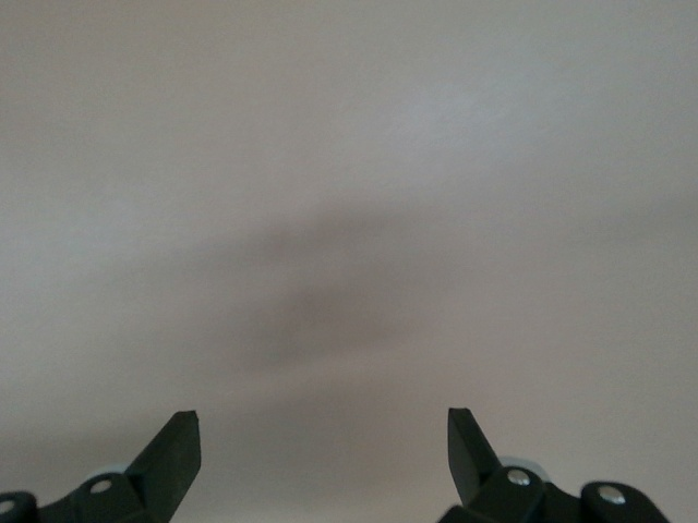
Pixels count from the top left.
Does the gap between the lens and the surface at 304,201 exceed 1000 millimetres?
Nope.

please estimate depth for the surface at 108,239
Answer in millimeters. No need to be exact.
439 millimetres.

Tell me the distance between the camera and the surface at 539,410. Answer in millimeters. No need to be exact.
427 millimetres.

